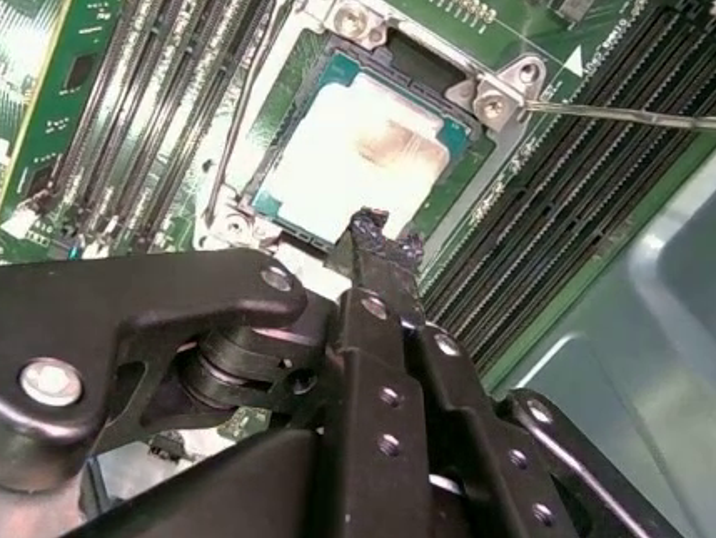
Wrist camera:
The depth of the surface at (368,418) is 8.5 centimeters.
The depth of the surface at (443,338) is 13.4 centimeters.
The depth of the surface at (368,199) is 20.0 centimeters.
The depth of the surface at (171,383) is 10.7 centimeters.
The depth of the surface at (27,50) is 18.2 centimeters.
